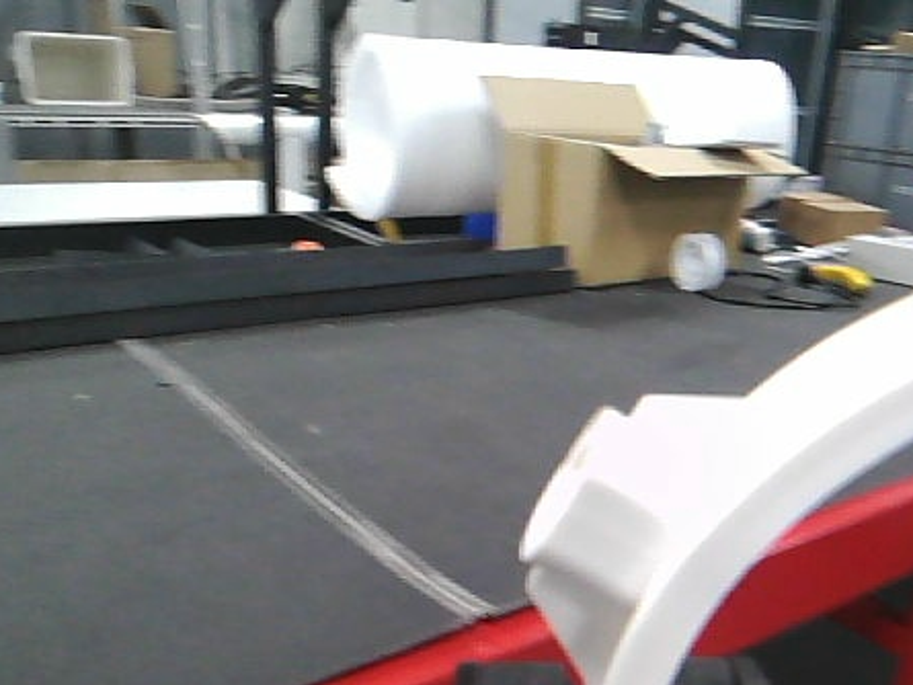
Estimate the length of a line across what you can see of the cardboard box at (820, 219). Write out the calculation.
Real size ~ 23.4 cm
Opposite edges: (778, 219), (887, 219)
Size in the image = 887 - 778 = 109 px
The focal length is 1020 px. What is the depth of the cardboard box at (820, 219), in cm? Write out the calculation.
Distance from the camera = focal length * real size / size in the image = 1020 * 23.4 / 109 = 219.0 cm
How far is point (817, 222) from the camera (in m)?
2.194
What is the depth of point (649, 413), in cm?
11.2
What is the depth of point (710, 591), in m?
0.097
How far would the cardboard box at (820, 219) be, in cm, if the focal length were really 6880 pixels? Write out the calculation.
Distance from the camera = focal length * real size / size in the image = 6880 * 23.4 / 109 = 1477.0 cm
